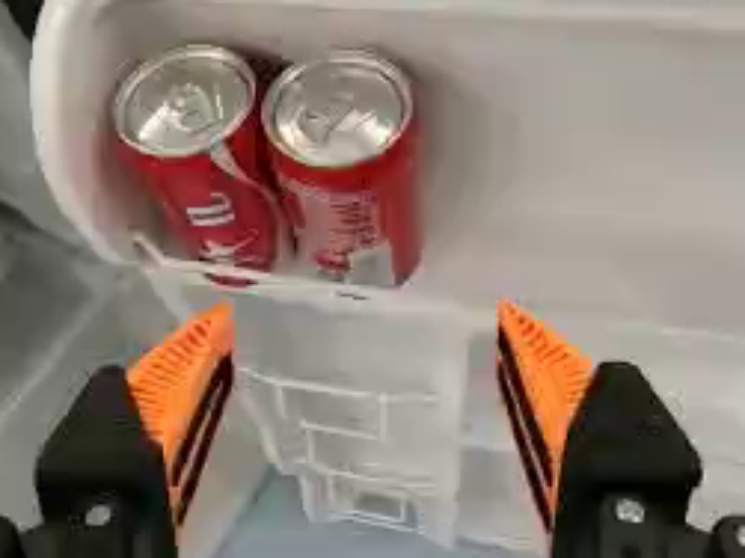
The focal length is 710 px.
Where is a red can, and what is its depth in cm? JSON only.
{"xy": [339, 111], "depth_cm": 25.3}
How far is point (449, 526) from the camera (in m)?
0.752
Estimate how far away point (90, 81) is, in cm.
26.1
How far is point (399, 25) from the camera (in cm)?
25.3
